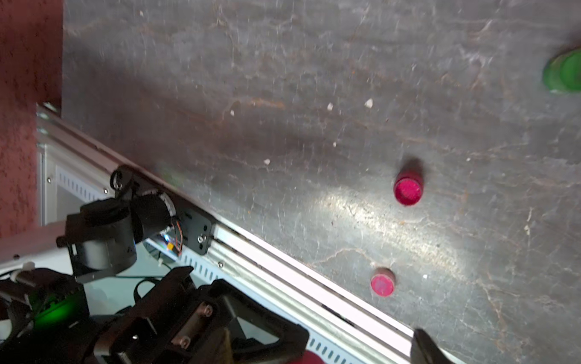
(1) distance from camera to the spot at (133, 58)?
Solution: That's 46.7 centimeters.
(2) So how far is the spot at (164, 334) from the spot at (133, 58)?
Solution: Straight line: 42.3 centimeters.
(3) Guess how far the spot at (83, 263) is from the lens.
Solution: Close to 37.5 centimeters.
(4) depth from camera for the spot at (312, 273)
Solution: Roughly 42.4 centimeters.
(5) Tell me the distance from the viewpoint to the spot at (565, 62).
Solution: Depth: 22.0 centimeters.
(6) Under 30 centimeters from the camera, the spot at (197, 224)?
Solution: No
